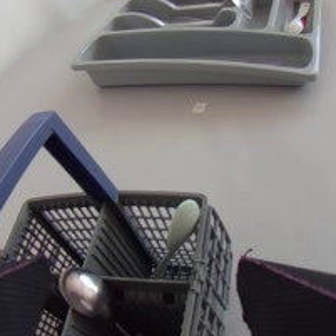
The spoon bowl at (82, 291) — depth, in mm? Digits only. 220
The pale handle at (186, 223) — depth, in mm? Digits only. 227
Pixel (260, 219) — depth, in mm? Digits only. 358
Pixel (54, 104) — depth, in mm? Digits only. 606
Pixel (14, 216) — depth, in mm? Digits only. 457
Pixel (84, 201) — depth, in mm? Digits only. 278
